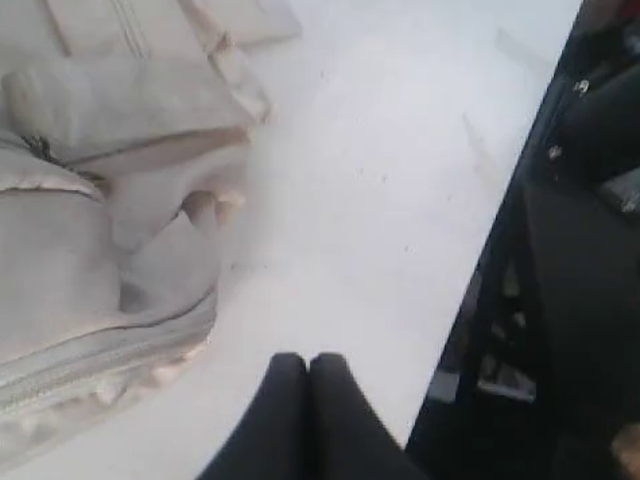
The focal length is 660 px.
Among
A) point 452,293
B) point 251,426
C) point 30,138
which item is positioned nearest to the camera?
point 251,426

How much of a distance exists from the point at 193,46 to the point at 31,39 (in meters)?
0.087

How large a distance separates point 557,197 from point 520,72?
0.342ft

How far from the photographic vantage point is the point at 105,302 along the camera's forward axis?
0.828 feet

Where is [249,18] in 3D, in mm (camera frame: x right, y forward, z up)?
(-47, 438, 148)

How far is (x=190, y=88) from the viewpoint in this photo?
0.342 m

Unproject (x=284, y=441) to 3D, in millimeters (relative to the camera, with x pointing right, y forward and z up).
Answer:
(-5, 86, -26)

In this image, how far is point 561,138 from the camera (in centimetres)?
55.7

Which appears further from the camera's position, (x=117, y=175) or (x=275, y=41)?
(x=275, y=41)

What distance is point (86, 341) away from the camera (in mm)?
243

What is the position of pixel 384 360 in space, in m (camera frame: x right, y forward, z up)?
(0.038, 0.391, -0.070)

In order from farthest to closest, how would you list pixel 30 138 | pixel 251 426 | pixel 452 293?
pixel 452 293 → pixel 30 138 → pixel 251 426

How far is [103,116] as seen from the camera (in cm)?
30.1

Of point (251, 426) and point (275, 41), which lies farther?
point (275, 41)

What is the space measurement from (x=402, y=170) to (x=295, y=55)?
0.106 m

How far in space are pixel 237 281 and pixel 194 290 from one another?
0.245 feet

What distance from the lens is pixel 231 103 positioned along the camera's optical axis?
360 millimetres

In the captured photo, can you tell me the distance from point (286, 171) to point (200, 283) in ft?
0.423

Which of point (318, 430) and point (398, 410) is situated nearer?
point (318, 430)

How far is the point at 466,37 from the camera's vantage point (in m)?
0.529

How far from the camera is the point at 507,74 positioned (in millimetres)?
529

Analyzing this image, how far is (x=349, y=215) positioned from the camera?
0.417 meters

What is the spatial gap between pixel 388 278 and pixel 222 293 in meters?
0.109
